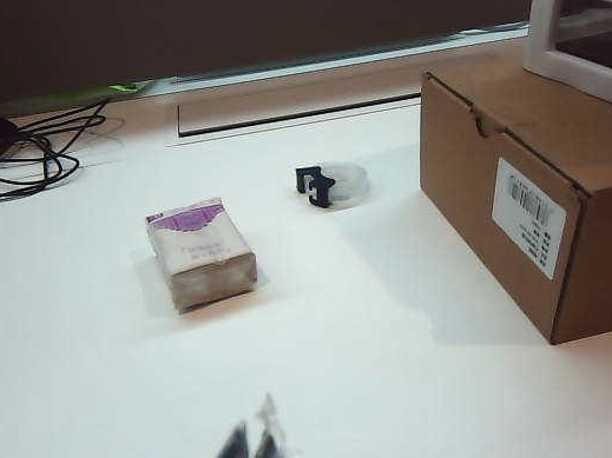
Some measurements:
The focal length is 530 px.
As far as I can tell, point (77,131) is 581 mm from the camera.
Taking depth into account, point (13,331) and point (572,47) are 379 mm apart.
Going straight from point (270,403) to point (170,310) covers 100 mm.
